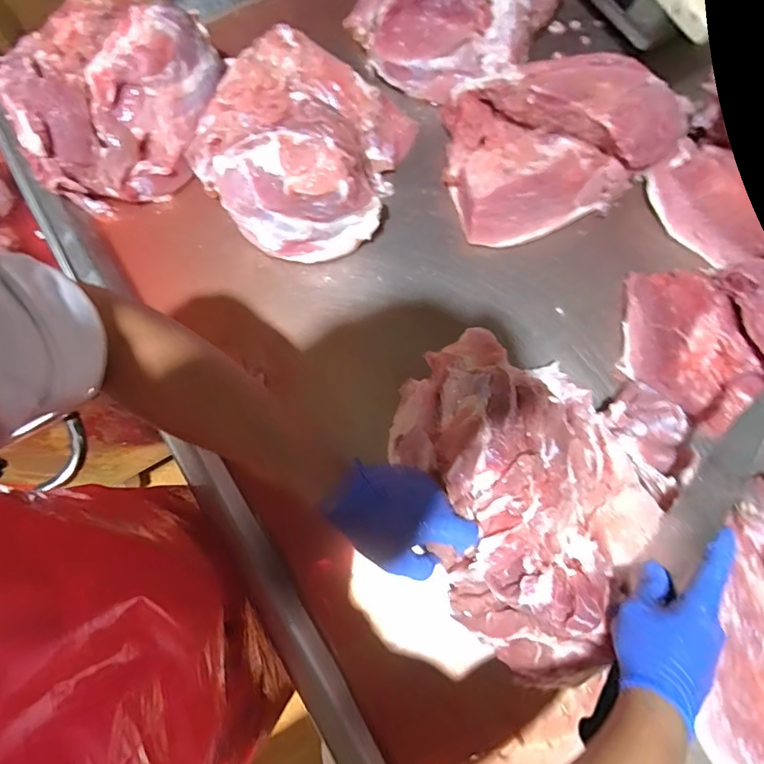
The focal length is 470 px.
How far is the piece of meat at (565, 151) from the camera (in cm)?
55.5
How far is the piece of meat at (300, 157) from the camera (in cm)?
55.0
